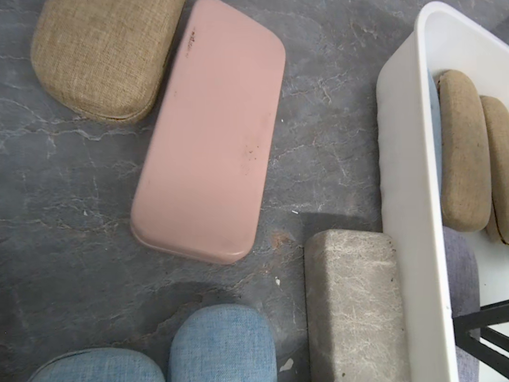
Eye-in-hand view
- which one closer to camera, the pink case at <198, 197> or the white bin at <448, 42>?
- the pink case
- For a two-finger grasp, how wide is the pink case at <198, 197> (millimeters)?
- 68 mm
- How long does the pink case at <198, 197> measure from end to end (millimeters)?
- 162 mm
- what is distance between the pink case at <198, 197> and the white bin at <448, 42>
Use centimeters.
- 28.1 cm
